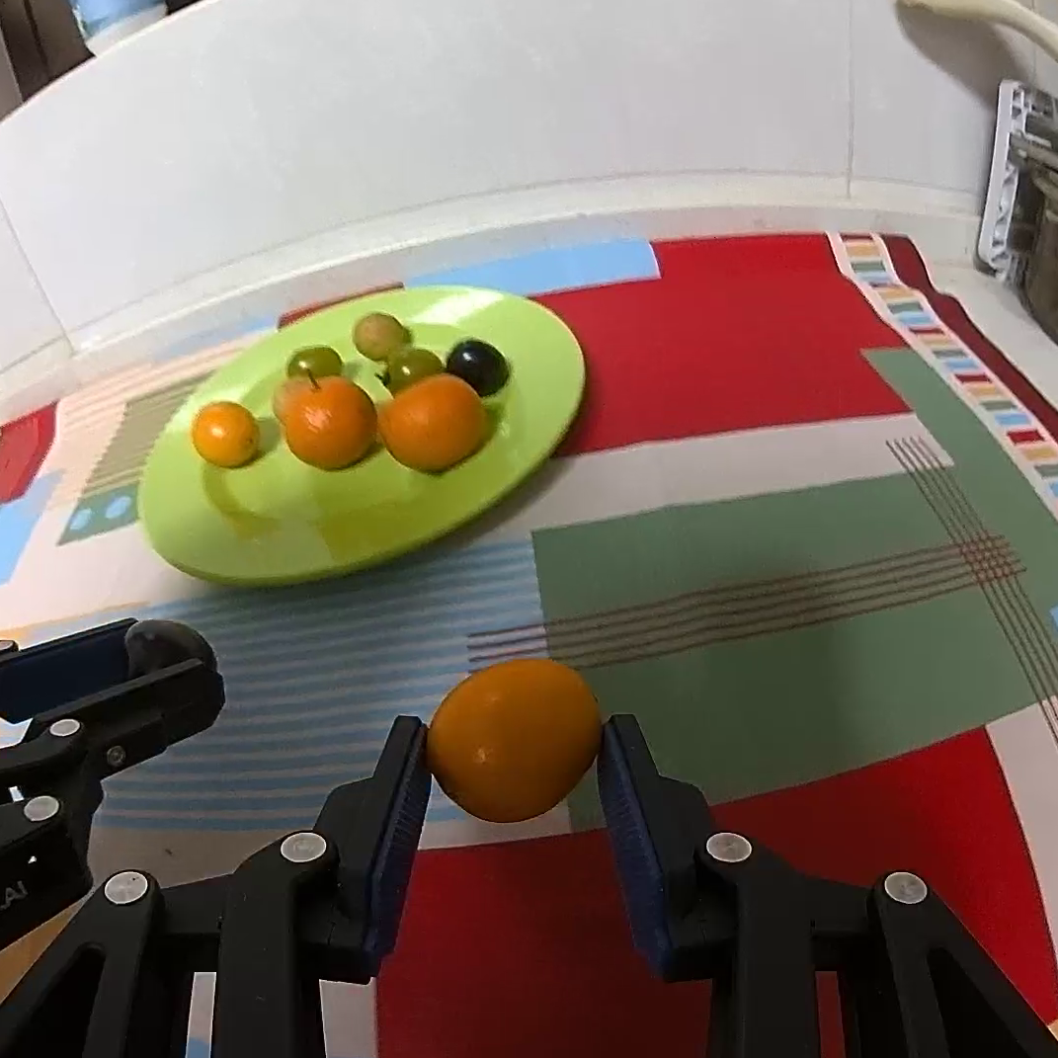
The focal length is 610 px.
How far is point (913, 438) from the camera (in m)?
0.220
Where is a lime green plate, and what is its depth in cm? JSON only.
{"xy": [308, 552], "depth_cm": 20.6}
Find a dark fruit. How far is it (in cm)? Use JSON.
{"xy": [165, 643], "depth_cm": 13.8}
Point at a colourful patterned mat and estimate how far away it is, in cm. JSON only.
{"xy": [802, 582], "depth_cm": 18.5}
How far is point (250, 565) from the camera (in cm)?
20.5
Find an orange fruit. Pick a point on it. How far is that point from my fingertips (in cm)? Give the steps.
Where the fingertips would meet: pixel (518, 736), depth ≈ 12.9 cm
Orange fruit: pixel (514, 752), depth ≈ 10.5 cm
Ahead = object depth − fingertip depth = 10.5 − 12.9 = -2.4 cm
Right of the fingertips ≈ -0.1 cm
Down from the fingertips ≈ -0.4 cm
Straight-line distance = √(ahead² + right² + down²) = √((-2.4)² + (-0.1)² + (-0.4)²) = 2.4 cm
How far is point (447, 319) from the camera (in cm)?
30.6
